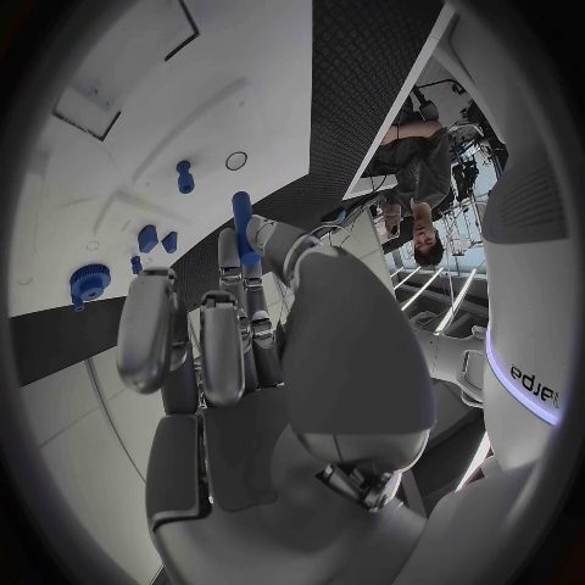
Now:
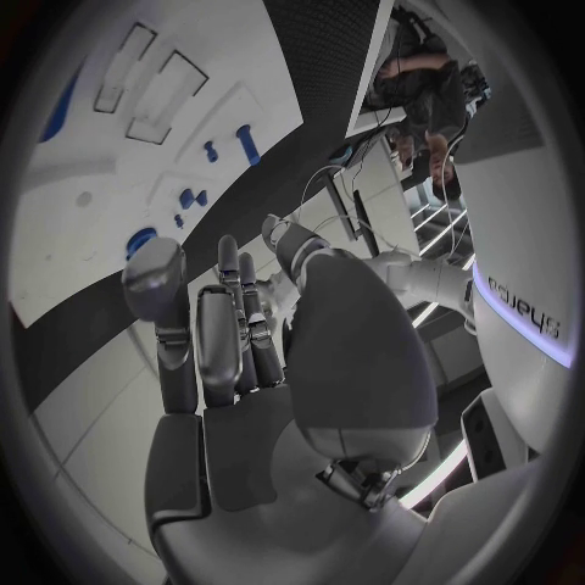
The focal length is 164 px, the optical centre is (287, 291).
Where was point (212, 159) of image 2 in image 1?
[185, 187]
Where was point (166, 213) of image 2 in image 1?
[120, 252]
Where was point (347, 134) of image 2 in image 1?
[345, 197]
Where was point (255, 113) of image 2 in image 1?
[257, 138]
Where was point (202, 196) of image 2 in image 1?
[171, 240]
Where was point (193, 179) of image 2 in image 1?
[158, 213]
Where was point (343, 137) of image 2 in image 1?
[340, 198]
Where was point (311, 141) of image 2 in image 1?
[309, 199]
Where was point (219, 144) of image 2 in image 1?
[200, 169]
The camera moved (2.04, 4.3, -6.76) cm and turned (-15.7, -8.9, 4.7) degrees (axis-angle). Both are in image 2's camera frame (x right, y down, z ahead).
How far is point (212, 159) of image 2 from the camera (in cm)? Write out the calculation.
Match in image 1: (185, 187)
Lens distortion: too large to triangulate
Depth ≈ 16.3 cm
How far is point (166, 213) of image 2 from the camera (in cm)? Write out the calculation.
Match in image 1: (120, 252)
Lens distortion: too large to triangulate
Depth ≈ 21.9 cm
